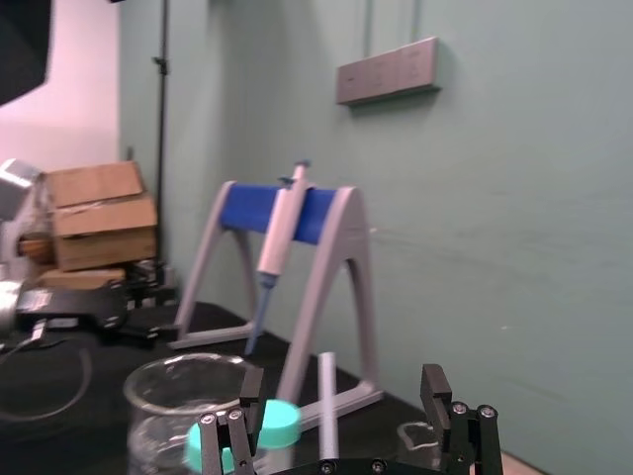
[request] What is the distance between the surface at x=211, y=27 and the surface at x=251, y=75, measured point to point?
a: 39 cm b: 9 cm c: 19 cm d: 5 cm
[reply] a
[request] Would you say the surface at x=251, y=75 sits under 90 cm away from the camera?
a: No b: Yes
[reply] a
[request] What's the distance from my viewpoint to the surface at x=105, y=198?
a: 170 cm b: 85 cm
[reply] a
[request] Give me the range from the camera to the surface at x=308, y=334.
a: 11 cm b: 22 cm c: 6 cm d: 42 cm
[reply] d
